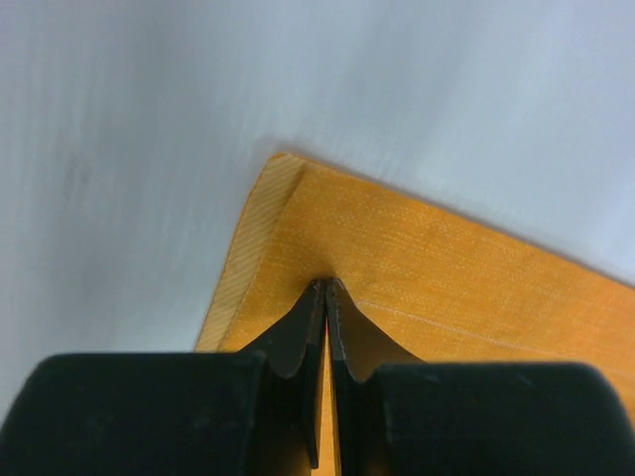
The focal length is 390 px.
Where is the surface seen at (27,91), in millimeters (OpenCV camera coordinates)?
(-75, -38, 98)

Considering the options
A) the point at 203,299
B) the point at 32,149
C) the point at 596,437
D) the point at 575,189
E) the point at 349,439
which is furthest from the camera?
the point at 575,189

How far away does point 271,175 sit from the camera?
4.76 inches

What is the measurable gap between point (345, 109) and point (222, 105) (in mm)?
37

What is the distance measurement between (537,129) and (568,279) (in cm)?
7.7

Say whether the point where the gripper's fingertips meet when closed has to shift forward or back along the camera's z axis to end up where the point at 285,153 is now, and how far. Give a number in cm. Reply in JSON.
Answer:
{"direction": "back", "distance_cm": 3.0}

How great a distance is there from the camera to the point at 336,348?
8.2 centimetres

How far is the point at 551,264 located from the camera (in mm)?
170

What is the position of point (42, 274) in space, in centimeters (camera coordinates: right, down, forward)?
(-8.6, 1.1, 11.7)

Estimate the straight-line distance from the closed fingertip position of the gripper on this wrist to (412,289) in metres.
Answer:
0.035

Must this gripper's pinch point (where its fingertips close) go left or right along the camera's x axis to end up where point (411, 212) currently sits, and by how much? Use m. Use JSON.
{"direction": "right", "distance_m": 0.031}

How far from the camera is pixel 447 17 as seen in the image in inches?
4.60

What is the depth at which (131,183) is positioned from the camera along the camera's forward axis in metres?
0.113

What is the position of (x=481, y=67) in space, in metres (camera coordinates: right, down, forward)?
(0.052, -0.056, 0.126)

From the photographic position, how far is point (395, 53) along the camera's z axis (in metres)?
0.117

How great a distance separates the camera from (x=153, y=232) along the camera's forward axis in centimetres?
12.0

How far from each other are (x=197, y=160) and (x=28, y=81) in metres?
0.045

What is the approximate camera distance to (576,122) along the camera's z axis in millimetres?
144

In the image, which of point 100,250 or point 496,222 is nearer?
point 100,250

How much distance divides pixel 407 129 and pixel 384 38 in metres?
0.029

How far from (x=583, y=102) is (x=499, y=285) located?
77 millimetres

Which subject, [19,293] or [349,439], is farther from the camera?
[19,293]

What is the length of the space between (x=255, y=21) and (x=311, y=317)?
81mm

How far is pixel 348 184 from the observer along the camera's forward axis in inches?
5.05

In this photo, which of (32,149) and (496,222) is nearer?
(32,149)

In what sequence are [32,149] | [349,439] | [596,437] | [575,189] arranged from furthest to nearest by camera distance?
[575,189] > [32,149] > [349,439] > [596,437]

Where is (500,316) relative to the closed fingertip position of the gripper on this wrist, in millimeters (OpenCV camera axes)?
(80, 16, 26)
